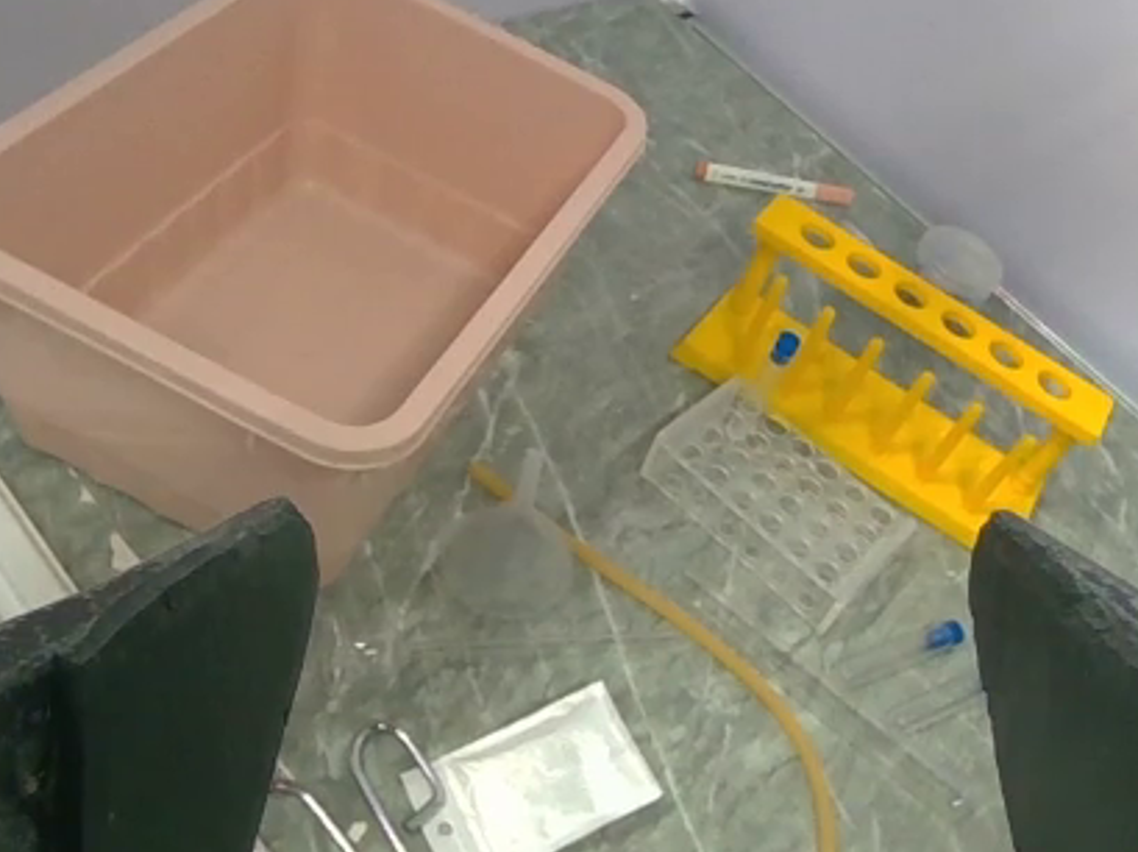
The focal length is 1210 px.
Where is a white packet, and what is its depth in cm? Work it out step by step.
Location: (546, 781)
Edge pixels: (429, 842), (631, 734)
Span in the image = sqrt((631 - 429)^2 + (842 - 734)^2) = 229 px
Actual span: about 9.5 cm
Distance = focal length * actual span / span in the image = 1210 * 9.5 / 229 = 50.2 cm
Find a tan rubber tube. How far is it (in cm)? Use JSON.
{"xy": [605, 566], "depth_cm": 61.0}
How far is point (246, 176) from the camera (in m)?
0.668
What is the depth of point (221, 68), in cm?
60.1
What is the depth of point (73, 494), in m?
0.543
